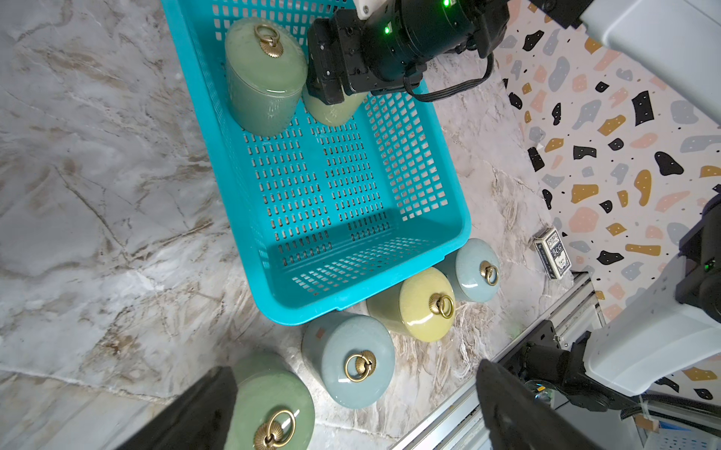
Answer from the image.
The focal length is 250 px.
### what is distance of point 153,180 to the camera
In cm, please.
26.9

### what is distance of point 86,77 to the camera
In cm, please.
25.8

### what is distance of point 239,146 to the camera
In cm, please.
30.7

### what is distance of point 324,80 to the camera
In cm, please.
25.7

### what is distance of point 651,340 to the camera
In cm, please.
25.6

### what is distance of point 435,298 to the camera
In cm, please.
28.6

